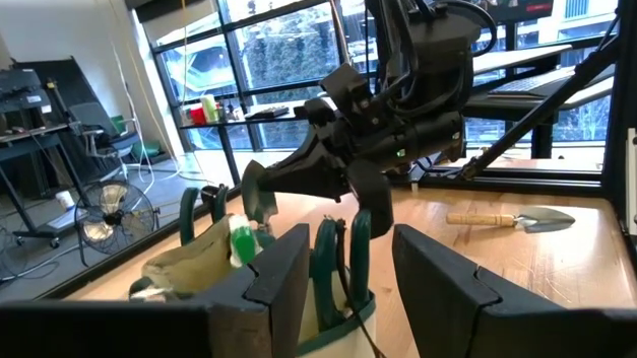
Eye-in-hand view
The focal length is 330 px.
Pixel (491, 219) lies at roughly 0.50 metres from the camera.
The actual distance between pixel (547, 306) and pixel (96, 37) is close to 5.83 metres.
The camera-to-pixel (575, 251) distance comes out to 0.42 metres.
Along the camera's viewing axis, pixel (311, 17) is 3.64 metres out.
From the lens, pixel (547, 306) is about 0.06 metres away.
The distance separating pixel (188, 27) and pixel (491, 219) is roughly 4.98 metres.
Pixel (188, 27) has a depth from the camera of 4.51 metres.
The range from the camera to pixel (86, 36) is 4.49 metres.
